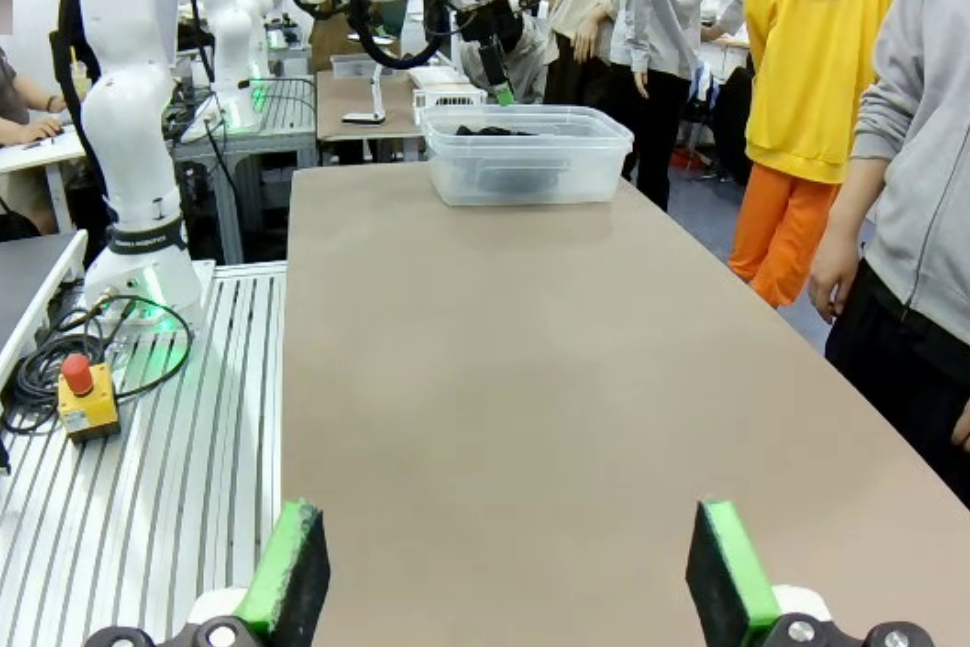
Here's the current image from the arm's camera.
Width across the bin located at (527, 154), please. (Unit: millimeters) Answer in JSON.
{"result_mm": 314}
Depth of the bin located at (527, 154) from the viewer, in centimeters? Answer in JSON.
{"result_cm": 97.6}
